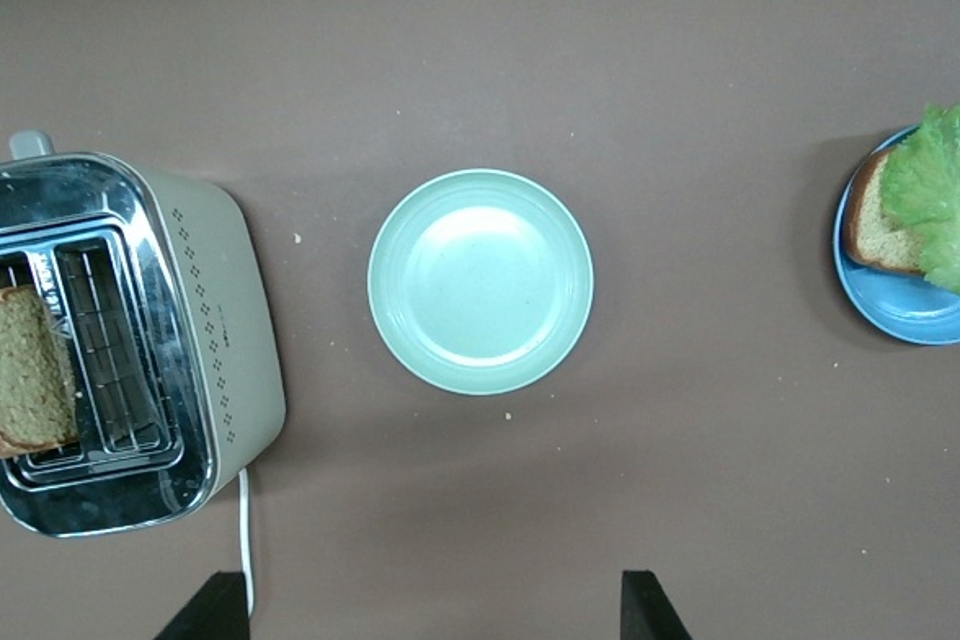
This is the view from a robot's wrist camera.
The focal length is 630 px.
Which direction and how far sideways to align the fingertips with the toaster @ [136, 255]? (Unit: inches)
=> With respect to the gripper tips, the lateral displacement of the toaster @ [136, 255] is 8.1 in left.
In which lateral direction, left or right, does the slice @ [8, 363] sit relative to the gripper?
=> To line up with the slice @ [8, 363], the gripper must shift left.
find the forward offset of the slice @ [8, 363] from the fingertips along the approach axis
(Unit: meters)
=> Depth-wise, along the approach, the slice @ [8, 363] lies in front of the fingers by 0.228 m.
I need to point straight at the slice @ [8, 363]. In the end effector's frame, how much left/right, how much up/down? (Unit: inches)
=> Aligning the claw with the slice @ [8, 363] in the gripper frame takes 11.0 in left and 1.2 in up.
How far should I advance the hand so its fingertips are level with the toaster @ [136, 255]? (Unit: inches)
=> The approach depth from the fingertips to the toaster @ [136, 255] is about 9.5 in.
